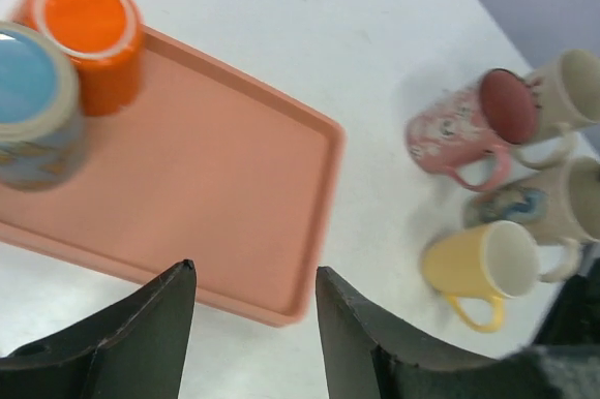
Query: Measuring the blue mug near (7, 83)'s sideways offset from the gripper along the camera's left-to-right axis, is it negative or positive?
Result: negative
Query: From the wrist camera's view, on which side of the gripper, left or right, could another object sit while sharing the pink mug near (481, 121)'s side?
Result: right
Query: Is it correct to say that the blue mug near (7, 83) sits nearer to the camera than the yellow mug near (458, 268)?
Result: yes
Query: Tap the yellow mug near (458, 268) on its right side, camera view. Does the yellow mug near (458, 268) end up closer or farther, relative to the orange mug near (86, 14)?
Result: closer
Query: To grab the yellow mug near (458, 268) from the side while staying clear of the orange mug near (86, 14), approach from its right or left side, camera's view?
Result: right
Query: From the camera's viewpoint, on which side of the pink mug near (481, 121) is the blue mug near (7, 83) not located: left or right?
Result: right
